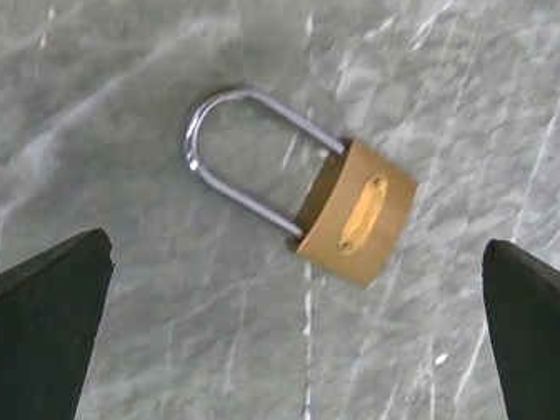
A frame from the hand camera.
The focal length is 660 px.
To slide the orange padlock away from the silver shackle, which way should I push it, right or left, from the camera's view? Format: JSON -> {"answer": "right"}
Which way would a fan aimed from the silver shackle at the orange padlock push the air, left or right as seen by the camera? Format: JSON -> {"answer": "right"}
